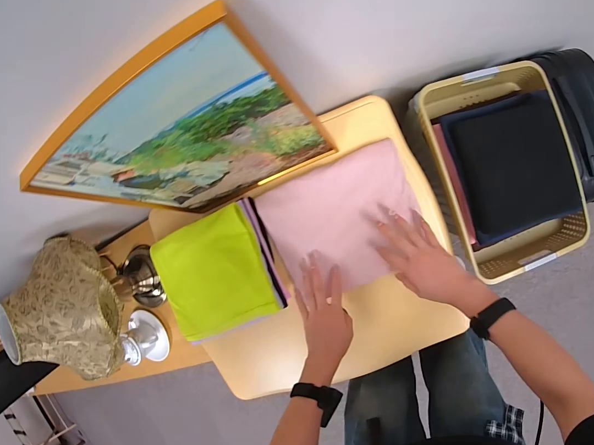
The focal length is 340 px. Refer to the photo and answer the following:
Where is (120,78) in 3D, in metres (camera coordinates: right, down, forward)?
(-0.153, -0.117, 0.236)

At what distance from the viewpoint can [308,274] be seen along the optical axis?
22.85 inches

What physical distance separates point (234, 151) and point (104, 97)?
229 mm

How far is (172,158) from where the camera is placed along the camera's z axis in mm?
411

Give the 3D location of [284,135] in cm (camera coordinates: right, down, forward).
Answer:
(-2.0, -12.1, 46.5)

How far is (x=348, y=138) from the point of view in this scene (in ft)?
1.90

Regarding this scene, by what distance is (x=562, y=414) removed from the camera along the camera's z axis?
0.793 ft

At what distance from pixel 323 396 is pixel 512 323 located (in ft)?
0.94

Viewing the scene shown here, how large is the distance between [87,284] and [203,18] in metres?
0.51

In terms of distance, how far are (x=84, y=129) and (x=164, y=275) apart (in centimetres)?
40.6

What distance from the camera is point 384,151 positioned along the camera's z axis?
55.6cm

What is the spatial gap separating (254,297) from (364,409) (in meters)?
0.32

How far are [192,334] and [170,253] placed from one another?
164mm

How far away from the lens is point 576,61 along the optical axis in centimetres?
47.7

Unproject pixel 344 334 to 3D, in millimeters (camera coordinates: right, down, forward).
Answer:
(75, 185, 535)

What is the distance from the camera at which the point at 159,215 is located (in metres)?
0.72

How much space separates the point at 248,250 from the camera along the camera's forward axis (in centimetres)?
57.2

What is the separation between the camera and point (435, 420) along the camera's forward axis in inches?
21.48
